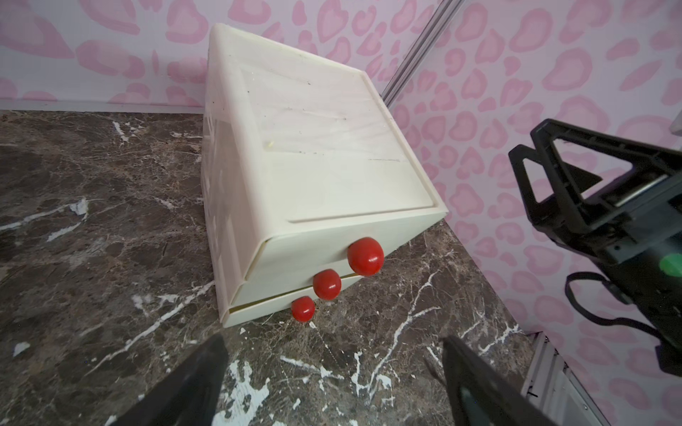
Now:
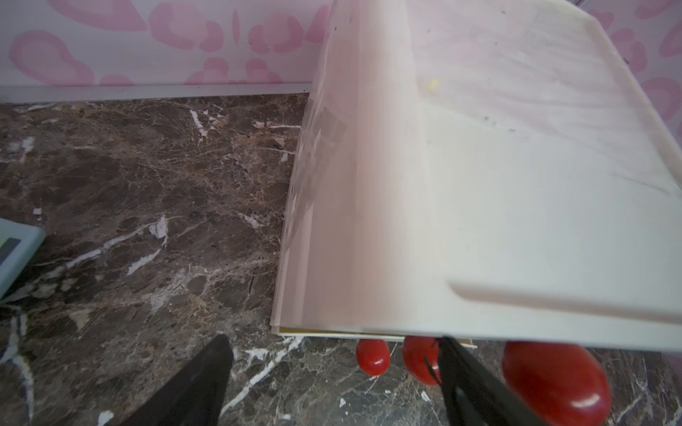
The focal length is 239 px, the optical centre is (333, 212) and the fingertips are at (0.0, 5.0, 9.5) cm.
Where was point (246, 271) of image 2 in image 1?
[160, 239]
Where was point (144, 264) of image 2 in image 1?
[64, 233]
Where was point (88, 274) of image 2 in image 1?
[8, 241]
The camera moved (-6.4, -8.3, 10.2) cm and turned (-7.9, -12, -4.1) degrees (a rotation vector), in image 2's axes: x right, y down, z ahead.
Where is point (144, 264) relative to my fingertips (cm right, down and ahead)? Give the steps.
Same point in image 1: (64, 233)
Lens distortion: small
Without the rotation = (64, 233) rotated by (7.9, 12, 4.1) degrees = (157, 185)
Shift in y = 185 - 264 = -79 px
Pixels from centre = 185 - 212 = -27 px
Depth = (focal length * move down - pixels from centre * move ahead) / shift = (239 * (-8.3) - (-27) * 10.2) / (-79) = (-1983.7 - (-275.4)) / (-79) = -1708.3 / (-79) = 21.6 cm
Right of the camera ~ -17.1 cm
Down from the camera ~ 4.4 cm
From the fingertips = (right, down, depth) - fingertips = (-17.1, 4.4, 21.6) - (0.0, 5.0, 9.5) = (-17.1, -0.6, 12.1) cm
Would closing now pinch that exact spot? no
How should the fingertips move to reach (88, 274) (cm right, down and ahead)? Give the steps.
Same point in image 1: (8, 241)
Lens distortion: small
Without the rotation = (8, 241) rotated by (7.9, 12, 4.1) degrees = (120, 188)
Shift in y = 188 - 274 = -86 px
Pixels from centre = 188 - 212 = -24 px
Depth = (focal length * move down - pixels from centre * move ahead) / shift = (239 * (-8.3) - (-24) * 10.2) / (-86) = (-1983.7 - (-244.8)) / (-86) = -1738.9 / (-86) = 20.2 cm
Right of the camera ~ -20.7 cm
Down from the camera ~ 5.0 cm
From the fingertips = (right, down, depth) - fingertips = (-20.7, 5.0, 20.2) - (0.0, 5.0, 9.5) = (-20.7, 0.0, 10.7) cm
Would closing now pinch that exact spot? no
